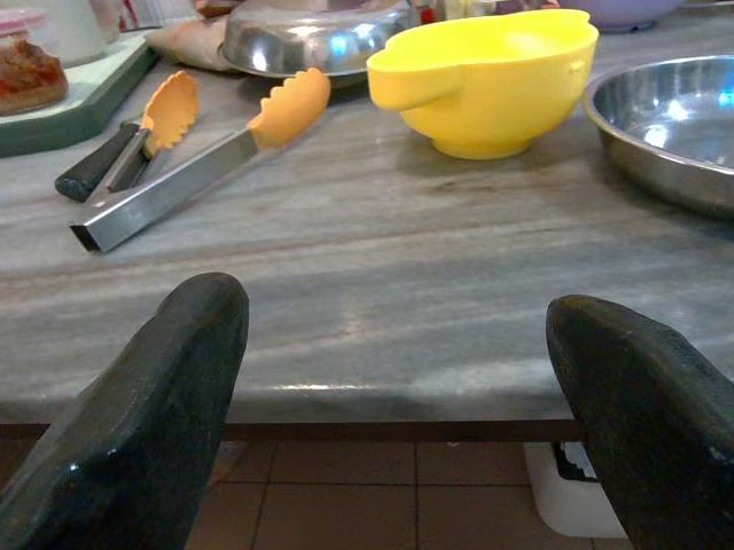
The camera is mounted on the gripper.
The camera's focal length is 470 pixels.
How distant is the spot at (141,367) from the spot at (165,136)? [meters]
0.262 m.

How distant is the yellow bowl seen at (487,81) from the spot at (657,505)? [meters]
0.184 m.

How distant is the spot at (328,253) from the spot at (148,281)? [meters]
0.074 m.

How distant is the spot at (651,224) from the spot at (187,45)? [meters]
0.453 m.

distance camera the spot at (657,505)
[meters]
0.066 m.

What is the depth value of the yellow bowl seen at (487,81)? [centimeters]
20.7 cm.

